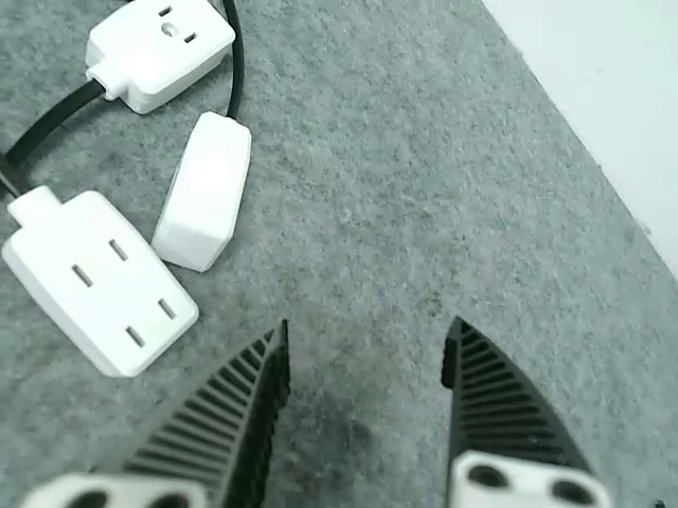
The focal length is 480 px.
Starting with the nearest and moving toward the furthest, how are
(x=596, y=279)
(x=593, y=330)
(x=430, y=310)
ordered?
1. (x=430, y=310)
2. (x=593, y=330)
3. (x=596, y=279)

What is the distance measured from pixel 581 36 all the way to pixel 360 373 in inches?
13.24

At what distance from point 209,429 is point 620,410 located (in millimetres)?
326

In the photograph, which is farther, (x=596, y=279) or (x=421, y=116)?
(x=596, y=279)

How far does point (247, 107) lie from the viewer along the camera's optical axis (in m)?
0.21

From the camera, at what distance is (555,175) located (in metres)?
0.37

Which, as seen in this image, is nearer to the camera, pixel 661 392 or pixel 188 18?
pixel 188 18

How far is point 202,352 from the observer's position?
6.55 inches

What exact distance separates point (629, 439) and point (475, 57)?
286 mm

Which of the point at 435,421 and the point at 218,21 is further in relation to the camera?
the point at 435,421

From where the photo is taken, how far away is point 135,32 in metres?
0.17

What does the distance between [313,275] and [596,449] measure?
0.723ft

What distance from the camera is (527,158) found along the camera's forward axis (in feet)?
1.16

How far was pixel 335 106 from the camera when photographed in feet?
0.80

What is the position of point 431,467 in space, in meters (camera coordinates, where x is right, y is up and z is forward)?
(0.042, -0.093, 0.211)

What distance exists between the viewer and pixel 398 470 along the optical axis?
0.657 feet

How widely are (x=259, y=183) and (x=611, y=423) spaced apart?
10.89 inches

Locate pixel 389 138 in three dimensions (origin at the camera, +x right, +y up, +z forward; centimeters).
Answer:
(2.9, 6.4, 26.3)

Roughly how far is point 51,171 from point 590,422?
1.034 ft

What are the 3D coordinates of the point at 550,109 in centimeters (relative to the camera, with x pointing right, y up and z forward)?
(18.0, 12.3, 40.3)

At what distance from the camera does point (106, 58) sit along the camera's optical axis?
0.16 meters

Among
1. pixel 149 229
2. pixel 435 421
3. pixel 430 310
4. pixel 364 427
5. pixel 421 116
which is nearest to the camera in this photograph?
pixel 149 229

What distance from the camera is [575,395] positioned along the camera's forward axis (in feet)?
0.97
